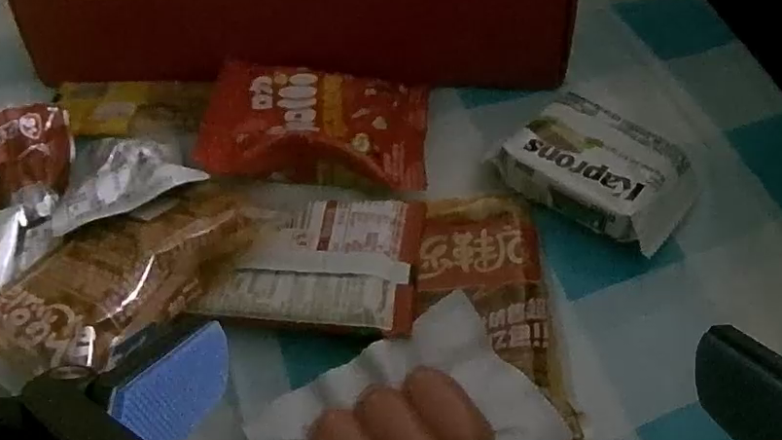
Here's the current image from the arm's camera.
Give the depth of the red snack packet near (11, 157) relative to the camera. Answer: ~0.283m
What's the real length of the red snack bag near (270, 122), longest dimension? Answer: ~0.099m
